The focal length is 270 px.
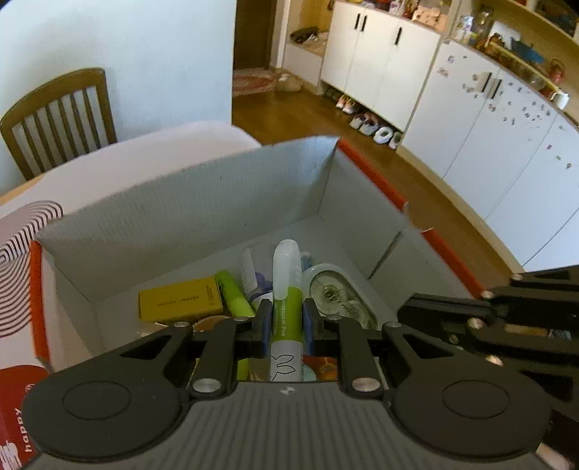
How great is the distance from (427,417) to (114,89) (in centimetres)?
114.5

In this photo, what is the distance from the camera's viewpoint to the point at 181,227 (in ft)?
0.719

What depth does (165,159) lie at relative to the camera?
34.3 cm

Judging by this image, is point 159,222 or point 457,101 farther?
point 457,101

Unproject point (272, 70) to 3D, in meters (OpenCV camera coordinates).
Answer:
(-0.159, -1.828, 2.485)

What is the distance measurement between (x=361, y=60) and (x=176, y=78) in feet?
4.818

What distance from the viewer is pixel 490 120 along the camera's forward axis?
1103mm

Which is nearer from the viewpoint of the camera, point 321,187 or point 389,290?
point 389,290

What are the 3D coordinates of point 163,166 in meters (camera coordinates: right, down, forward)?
(-0.168, -0.102, 0.333)

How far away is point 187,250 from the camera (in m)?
0.242

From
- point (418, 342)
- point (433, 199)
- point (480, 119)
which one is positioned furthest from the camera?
point (433, 199)

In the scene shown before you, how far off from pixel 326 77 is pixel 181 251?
7.803 ft

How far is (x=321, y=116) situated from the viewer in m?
2.041

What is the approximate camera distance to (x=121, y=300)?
220 millimetres

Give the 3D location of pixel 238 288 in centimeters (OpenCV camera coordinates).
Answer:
(-4.5, 4.4, 24.6)

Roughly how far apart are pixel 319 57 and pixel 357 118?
28.57 inches

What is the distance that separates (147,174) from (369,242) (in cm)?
28.7

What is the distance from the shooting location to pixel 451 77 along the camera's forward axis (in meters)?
1.179

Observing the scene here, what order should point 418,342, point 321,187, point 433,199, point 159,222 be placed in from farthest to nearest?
point 433,199
point 321,187
point 159,222
point 418,342

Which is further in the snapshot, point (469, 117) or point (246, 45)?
point (246, 45)

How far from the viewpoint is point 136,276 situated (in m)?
0.225

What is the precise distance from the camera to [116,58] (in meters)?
0.655

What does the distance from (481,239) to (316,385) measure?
1.854 meters
